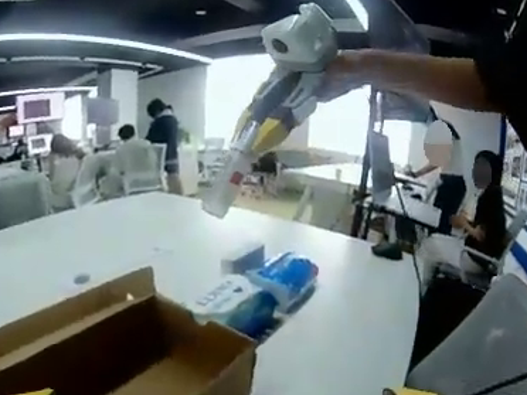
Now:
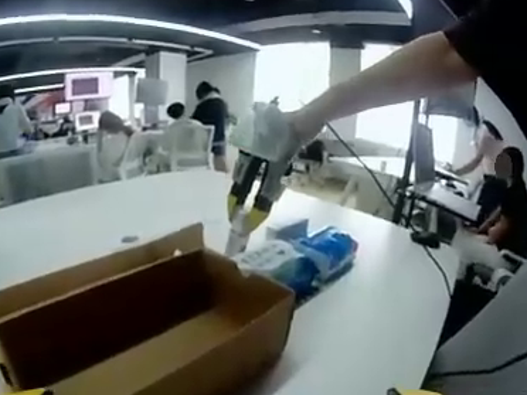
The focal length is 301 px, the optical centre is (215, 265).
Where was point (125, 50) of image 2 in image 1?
[77, 69]
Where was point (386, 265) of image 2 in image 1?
[348, 286]
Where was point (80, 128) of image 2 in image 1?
[32, 151]
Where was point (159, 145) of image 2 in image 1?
[112, 165]
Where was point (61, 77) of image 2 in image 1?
[14, 99]
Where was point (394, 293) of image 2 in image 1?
[359, 316]
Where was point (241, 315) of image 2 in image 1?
[201, 366]
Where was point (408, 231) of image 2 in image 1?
[369, 244]
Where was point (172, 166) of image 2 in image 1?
[125, 187]
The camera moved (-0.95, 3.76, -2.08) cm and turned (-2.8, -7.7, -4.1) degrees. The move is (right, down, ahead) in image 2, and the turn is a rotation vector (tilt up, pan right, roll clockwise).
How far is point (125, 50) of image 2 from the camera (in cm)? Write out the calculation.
Match in image 1: (77, 69)
Lens distortion: too large to triangulate
Depth ≈ 505.1 cm
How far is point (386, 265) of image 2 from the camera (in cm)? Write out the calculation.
Match in image 1: (348, 286)
Lens distortion: too large to triangulate
Depth ≈ 57.7 cm
